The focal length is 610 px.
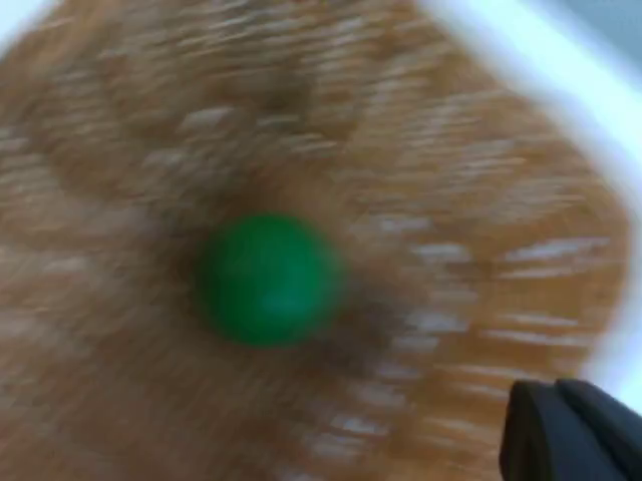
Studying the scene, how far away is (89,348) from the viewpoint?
27.5cm

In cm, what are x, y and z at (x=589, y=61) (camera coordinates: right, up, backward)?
(15.8, 11.6, -36.3)

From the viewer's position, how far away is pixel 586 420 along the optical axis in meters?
0.10

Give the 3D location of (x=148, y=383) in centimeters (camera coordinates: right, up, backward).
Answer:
(-7.7, -5.7, -27.7)

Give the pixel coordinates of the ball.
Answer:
[266, 279]

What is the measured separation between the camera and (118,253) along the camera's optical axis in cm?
28.4

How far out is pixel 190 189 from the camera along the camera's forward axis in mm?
297

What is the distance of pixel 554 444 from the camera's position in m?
0.09

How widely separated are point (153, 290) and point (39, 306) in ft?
0.16

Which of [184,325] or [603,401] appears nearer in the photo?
[603,401]

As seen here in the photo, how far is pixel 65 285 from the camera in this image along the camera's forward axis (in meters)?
0.28

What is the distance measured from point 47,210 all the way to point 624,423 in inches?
10.19

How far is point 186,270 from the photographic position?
28.9cm

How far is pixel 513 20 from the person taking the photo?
35.6 cm

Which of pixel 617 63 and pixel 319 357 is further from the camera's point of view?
pixel 617 63

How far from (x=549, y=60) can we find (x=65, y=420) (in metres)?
0.32

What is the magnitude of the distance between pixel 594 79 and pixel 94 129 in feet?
0.92

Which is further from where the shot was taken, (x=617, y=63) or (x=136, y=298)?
(x=617, y=63)
